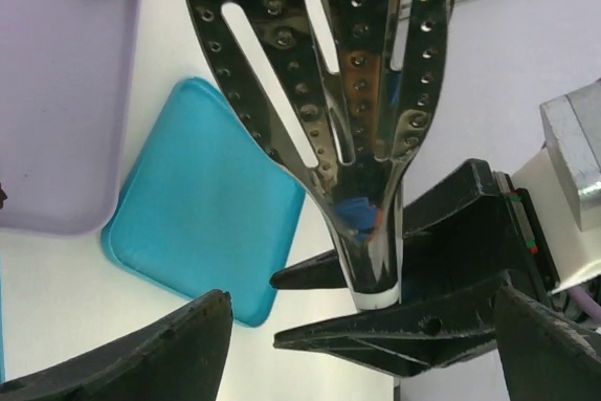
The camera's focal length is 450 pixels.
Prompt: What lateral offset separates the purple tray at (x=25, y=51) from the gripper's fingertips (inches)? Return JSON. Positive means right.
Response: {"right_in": -8.6}

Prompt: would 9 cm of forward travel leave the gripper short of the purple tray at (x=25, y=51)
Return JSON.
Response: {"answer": true}

